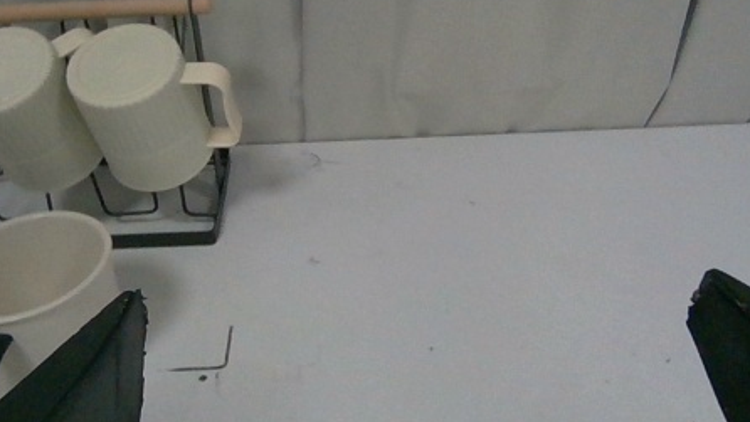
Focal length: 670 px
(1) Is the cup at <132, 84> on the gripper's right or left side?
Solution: left
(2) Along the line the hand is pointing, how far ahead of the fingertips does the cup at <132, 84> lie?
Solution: 0.311 meters
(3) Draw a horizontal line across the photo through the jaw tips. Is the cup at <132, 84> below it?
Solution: no
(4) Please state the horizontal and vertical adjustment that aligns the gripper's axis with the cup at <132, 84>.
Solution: 0.139 meters to the left, 0.111 meters down
